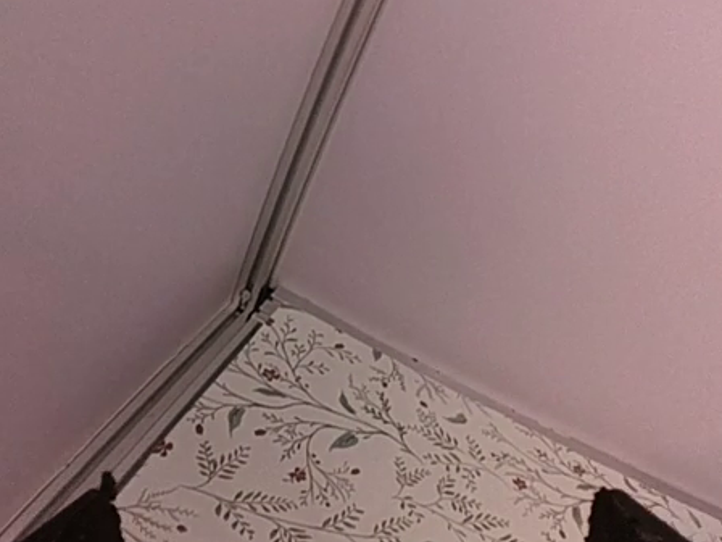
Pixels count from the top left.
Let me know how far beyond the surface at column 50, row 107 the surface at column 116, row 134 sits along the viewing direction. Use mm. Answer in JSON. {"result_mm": 58}
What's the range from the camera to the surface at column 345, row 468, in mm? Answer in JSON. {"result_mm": 434}
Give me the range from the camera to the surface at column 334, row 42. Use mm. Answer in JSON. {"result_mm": 465}
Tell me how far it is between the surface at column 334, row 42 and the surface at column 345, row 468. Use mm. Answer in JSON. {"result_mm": 369}
